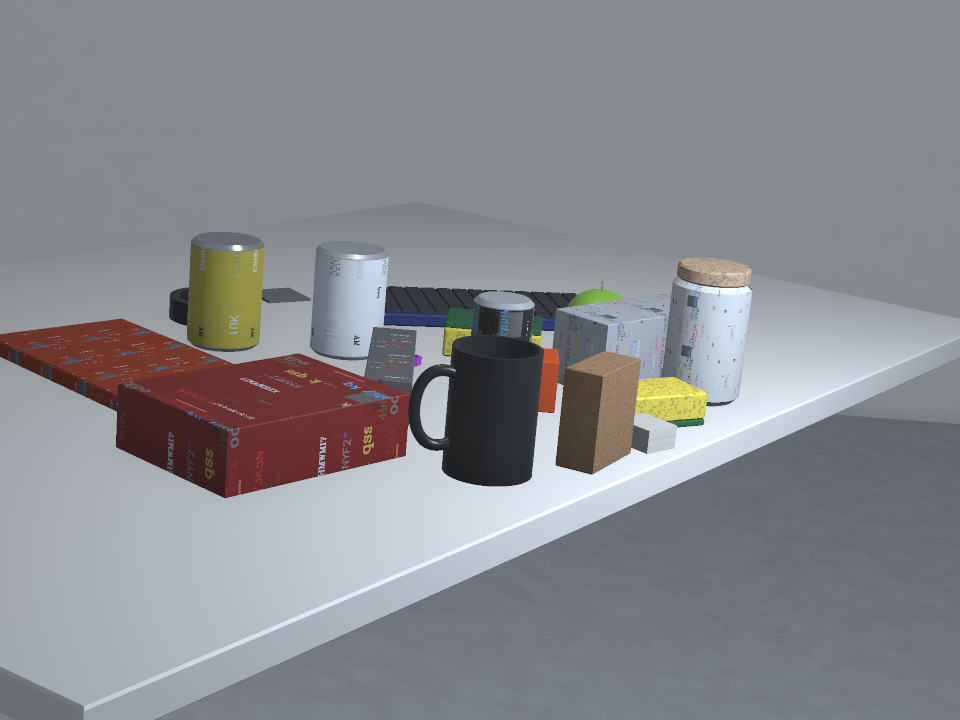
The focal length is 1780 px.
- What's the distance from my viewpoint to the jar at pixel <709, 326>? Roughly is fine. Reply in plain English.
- The picture puts the jar at pixel <709, 326> at a depth of 1.7 meters.
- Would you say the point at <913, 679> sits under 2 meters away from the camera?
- no
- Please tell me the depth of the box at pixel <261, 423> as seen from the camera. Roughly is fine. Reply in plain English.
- The scene depth at the box at pixel <261, 423> is 1.4 meters.
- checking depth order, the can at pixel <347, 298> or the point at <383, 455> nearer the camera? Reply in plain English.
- For the can at pixel <347, 298> versus the point at <383, 455>, closer to the camera is the point at <383, 455>.
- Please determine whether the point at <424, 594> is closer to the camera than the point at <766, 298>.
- yes
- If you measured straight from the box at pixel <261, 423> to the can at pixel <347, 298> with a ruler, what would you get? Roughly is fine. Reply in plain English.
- Measured in 3D, the distance from the box at pixel <261, 423> to the can at pixel <347, 298> is 0.4 meters.
